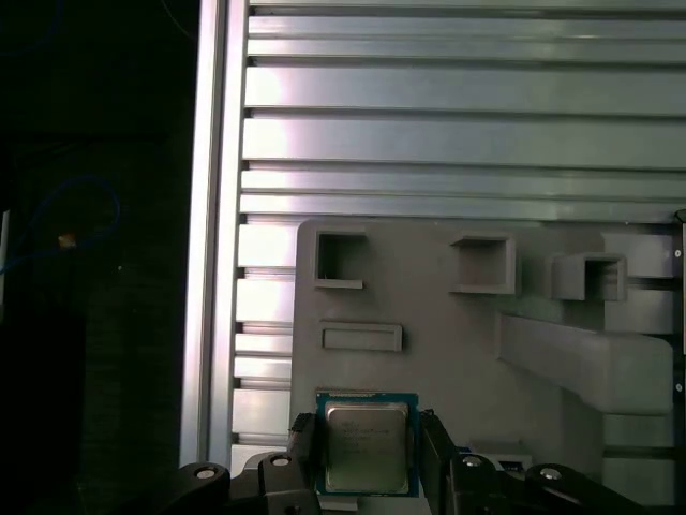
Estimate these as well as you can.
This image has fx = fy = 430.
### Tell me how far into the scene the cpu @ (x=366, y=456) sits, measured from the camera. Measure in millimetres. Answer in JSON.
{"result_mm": 146}

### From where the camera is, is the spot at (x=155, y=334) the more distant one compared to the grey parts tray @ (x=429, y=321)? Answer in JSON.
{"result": true}

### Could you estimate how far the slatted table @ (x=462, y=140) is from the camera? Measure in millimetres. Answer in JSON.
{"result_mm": 311}

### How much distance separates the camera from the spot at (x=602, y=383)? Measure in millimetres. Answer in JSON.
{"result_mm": 158}

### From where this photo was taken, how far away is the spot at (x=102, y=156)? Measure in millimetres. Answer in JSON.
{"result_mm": 1197}

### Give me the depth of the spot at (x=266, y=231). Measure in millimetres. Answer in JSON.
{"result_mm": 312}

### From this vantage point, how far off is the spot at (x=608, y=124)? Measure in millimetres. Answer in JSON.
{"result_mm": 308}

